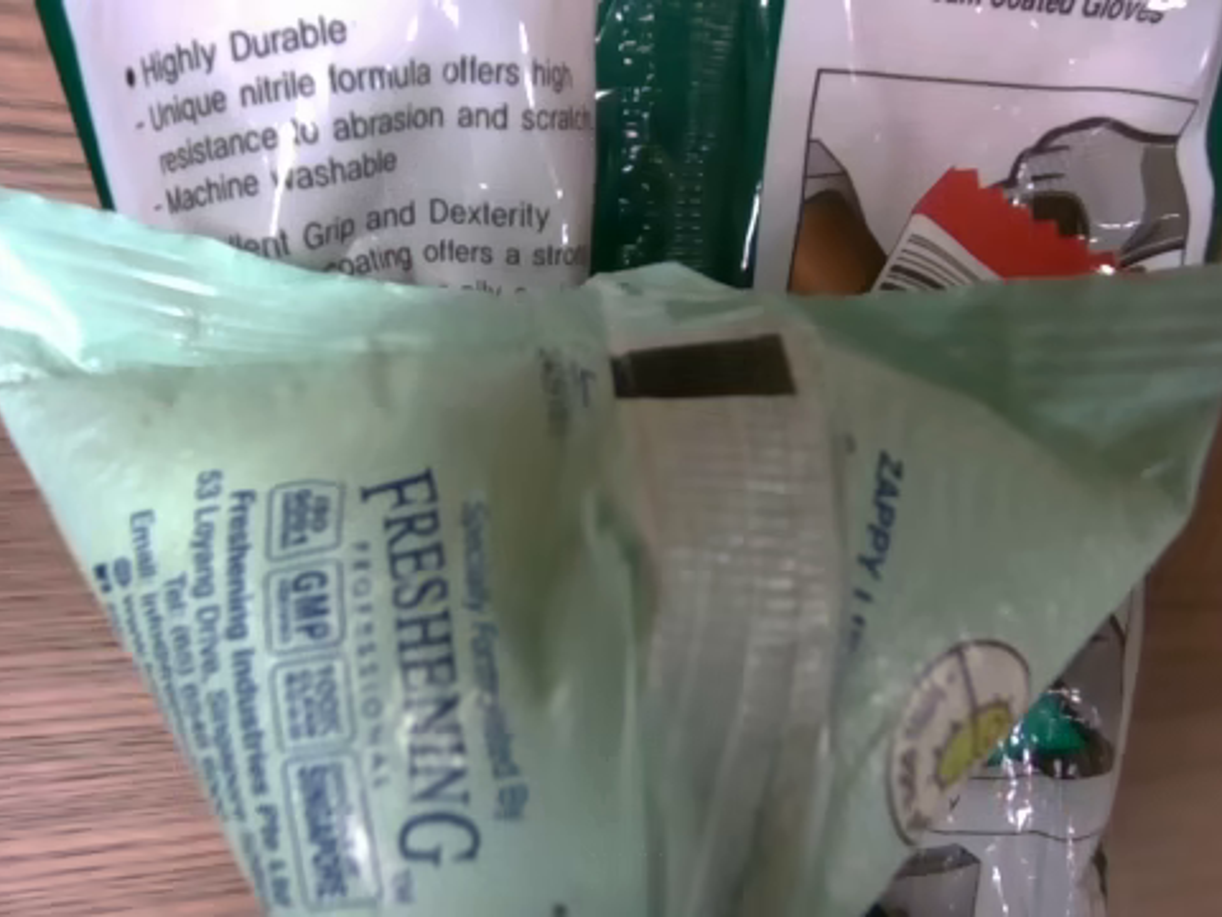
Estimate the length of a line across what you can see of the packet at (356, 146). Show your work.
True span ≈ 5.4 cm
Edges: (85, 146), (594, 146)
Span in the image = 594 - 85 = 509 px
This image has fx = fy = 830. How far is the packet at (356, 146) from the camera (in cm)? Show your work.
Distance from the camera = focal length · true span / span in the image = 830 · 5.4 / 509 = 8.8 cm
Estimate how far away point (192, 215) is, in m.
0.084
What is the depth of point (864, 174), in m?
0.095
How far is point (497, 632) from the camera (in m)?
0.062
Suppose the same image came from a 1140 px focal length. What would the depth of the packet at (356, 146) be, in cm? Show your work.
Distance from the camera = focal length · true span / span in the image = 1140 · 5.4 / 509 = 12.1 cm
